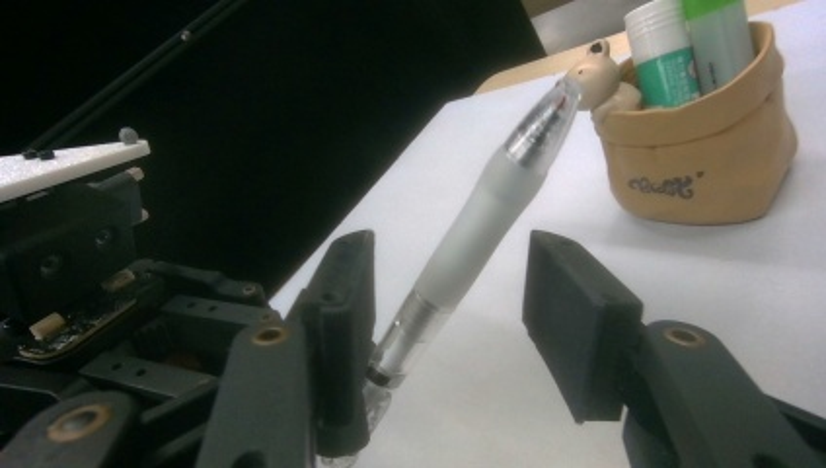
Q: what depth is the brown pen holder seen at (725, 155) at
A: 189 mm
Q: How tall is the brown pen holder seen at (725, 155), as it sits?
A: 75 mm
